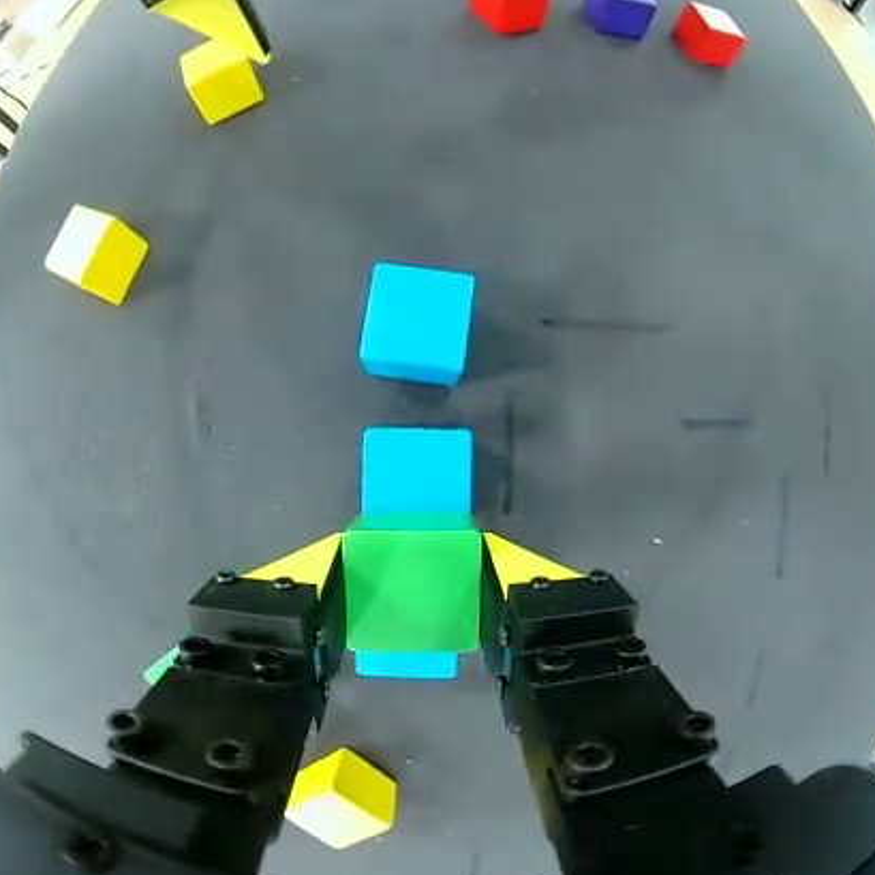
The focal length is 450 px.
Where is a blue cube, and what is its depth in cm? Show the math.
Location: (418, 321)
Edge pixels: (363, 316), (469, 331)
Size in pixels = sqrt((469 - 363)^2 + (331 - 316)^2) = 107 px
Real size ≈ 3.1 cm
Depth = focal length * real size / size in pixels = 450 * 3.1 / 107 = 13.0 cm
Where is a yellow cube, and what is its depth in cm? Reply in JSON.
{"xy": [99, 253], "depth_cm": 13.8}
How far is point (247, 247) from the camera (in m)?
0.165
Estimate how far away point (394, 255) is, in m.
0.164
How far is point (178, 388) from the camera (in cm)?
15.6
